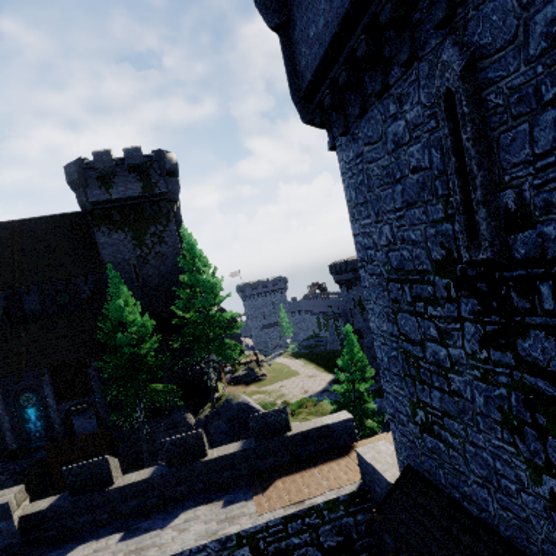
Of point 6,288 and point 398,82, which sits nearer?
point 398,82

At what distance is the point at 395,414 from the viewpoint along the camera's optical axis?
10035 millimetres

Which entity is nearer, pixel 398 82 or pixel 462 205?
pixel 462 205

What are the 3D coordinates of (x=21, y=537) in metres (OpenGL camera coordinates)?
(-7.63, -7.93, -14.63)

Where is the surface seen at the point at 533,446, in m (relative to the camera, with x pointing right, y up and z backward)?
(3.30, -2.17, -5.44)

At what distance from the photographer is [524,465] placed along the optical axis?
5.68 metres

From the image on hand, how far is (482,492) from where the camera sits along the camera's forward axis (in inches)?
271

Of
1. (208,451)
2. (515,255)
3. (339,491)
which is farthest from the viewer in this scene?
(208,451)

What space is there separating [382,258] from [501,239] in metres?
3.82

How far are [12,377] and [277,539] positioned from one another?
28.7 meters

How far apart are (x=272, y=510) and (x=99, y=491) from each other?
5.92m

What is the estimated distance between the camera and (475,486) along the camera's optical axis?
707 centimetres

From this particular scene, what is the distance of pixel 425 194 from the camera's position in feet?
23.2

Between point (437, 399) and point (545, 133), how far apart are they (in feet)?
16.3

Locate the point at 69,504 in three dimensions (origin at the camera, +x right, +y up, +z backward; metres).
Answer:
(-6.42, -7.16, -15.05)

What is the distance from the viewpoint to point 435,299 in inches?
288

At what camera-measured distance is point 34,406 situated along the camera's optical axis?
34.9m

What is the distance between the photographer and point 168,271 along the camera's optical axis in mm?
39758

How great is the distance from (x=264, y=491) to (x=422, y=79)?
1266 cm

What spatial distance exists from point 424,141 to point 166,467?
45.1ft

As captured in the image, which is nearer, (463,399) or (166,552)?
(463,399)

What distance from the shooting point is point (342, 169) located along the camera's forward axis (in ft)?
34.2

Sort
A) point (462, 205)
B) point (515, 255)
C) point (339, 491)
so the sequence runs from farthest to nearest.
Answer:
1. point (339, 491)
2. point (462, 205)
3. point (515, 255)
